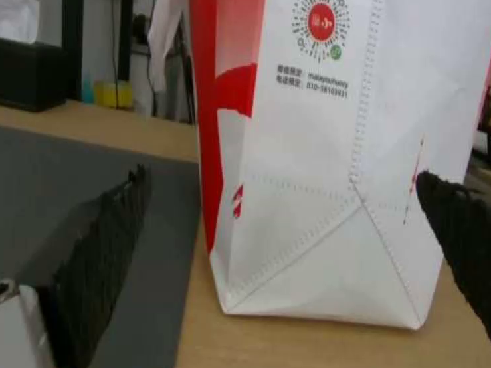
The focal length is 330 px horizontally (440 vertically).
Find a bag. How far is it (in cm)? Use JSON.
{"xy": [352, 139], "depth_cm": 25.4}
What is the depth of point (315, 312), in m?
0.274
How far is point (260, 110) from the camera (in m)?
0.247
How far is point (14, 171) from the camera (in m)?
0.417
